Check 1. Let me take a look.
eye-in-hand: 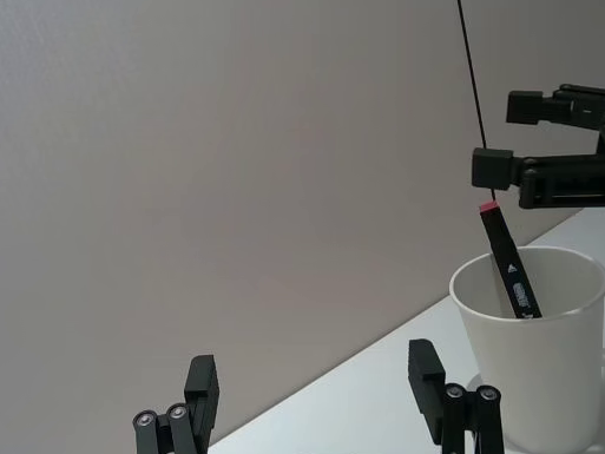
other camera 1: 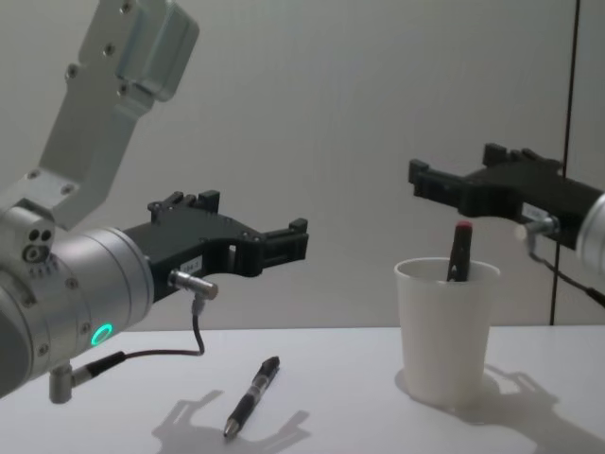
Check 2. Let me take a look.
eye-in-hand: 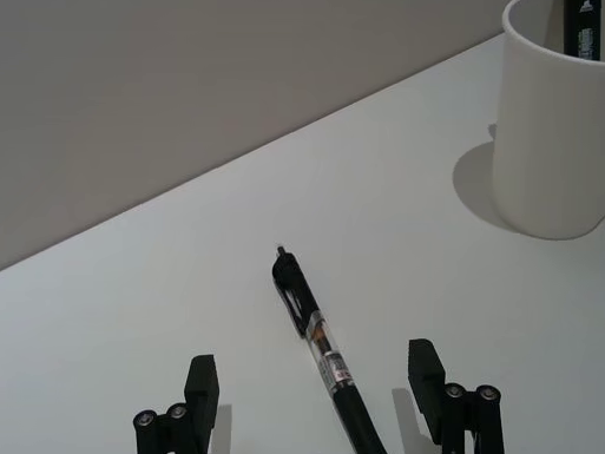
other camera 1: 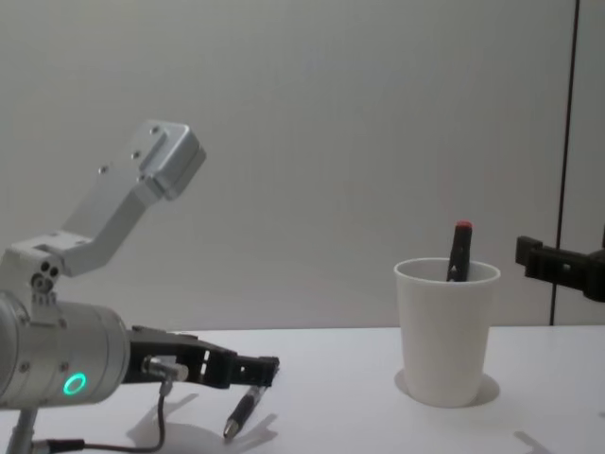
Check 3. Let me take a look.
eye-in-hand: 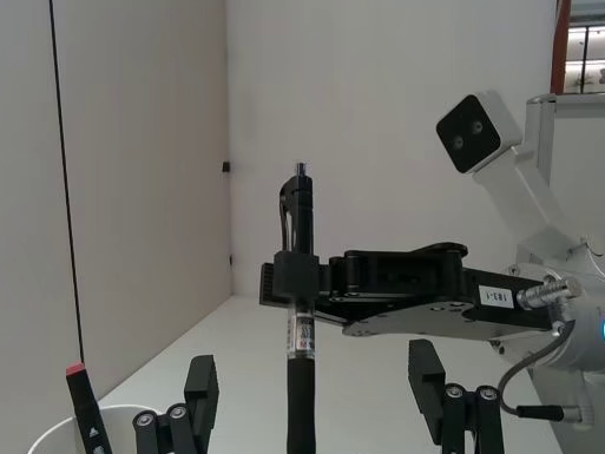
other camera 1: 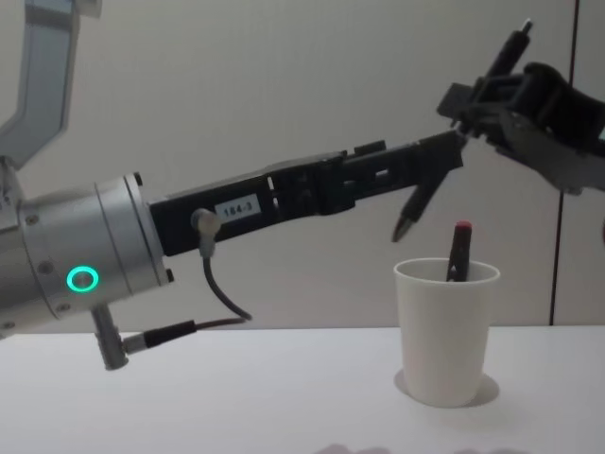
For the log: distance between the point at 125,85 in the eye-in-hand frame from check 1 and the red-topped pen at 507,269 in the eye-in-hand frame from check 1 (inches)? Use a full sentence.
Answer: Measured point to point, the point at 125,85 in the eye-in-hand frame from check 1 and the red-topped pen at 507,269 in the eye-in-hand frame from check 1 are 11.3 inches apart.
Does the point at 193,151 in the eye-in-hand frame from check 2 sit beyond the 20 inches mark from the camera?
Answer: no
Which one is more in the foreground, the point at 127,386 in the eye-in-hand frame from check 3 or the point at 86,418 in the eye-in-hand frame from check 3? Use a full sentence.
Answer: Out of the point at 127,386 in the eye-in-hand frame from check 3 and the point at 86,418 in the eye-in-hand frame from check 3, closest to the camera is the point at 86,418 in the eye-in-hand frame from check 3.
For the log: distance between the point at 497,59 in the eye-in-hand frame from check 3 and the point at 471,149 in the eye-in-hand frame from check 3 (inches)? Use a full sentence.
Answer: The estimated distance from the point at 471,149 in the eye-in-hand frame from check 3 to the point at 497,59 in the eye-in-hand frame from check 3 is 19.4 inches.
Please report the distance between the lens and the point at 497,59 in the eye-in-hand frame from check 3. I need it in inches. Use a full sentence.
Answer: Looking through the camera, the point at 497,59 in the eye-in-hand frame from check 3 is about 28.1 inches away.
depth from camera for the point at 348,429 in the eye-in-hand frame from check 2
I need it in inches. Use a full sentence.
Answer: From the lens, the point at 348,429 in the eye-in-hand frame from check 2 is about 7.4 inches away.
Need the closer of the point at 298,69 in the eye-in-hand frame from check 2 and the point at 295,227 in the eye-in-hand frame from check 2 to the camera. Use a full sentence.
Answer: Of the point at 298,69 in the eye-in-hand frame from check 2 and the point at 295,227 in the eye-in-hand frame from check 2, nearest the camera position is the point at 295,227 in the eye-in-hand frame from check 2.
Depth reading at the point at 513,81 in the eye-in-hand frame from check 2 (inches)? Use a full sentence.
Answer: The distance between the lens and the point at 513,81 in the eye-in-hand frame from check 2 is 8.4 inches.
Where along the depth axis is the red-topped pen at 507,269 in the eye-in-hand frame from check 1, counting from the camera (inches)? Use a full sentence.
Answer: From the lens, the red-topped pen at 507,269 in the eye-in-hand frame from check 1 is about 12.1 inches away.
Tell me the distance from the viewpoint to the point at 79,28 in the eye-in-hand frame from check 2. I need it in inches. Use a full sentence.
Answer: The point at 79,28 in the eye-in-hand frame from check 2 has a depth from the camera of 9.2 inches.
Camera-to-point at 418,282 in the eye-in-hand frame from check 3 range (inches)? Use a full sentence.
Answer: The distance between the lens and the point at 418,282 in the eye-in-hand frame from check 3 is 7.8 inches.
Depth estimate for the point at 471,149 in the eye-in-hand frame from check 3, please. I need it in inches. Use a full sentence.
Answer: The picture puts the point at 471,149 in the eye-in-hand frame from check 3 at a depth of 12.2 inches.
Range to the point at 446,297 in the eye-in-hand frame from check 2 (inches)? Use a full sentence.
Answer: Relative to the camera, the point at 446,297 in the eye-in-hand frame from check 2 sits at a depth of 9.5 inches.
